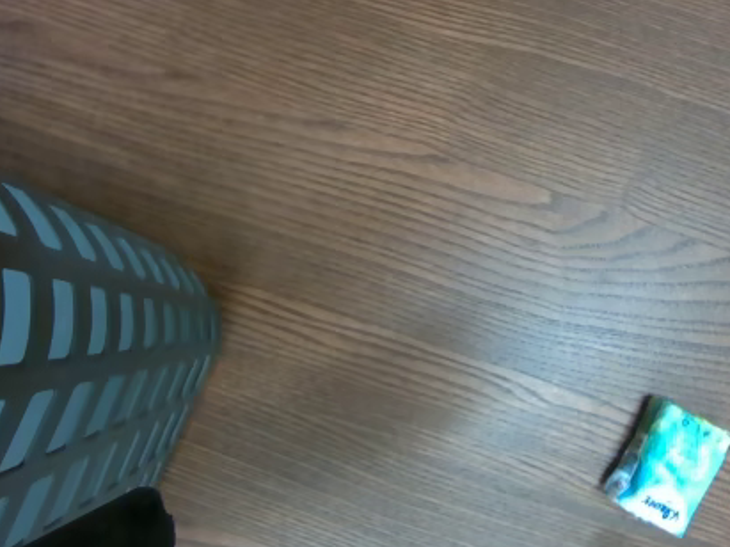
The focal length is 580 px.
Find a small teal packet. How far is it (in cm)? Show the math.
Pixel: (665, 475)
Endpoints: (640, 517), (694, 416)
Size in the image = sqrt((694 - 640)^2 + (517 - 416)^2) = 115 px
True size ≈ 7.0 cm
Distance from the camera = focal length * true size / size in the image = 580 * 7.0 / 115 = 35.3 cm
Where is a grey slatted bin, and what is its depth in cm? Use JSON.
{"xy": [52, 324], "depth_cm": 17.4}
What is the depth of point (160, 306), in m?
0.263
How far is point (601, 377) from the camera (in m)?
0.386
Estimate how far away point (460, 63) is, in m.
0.388
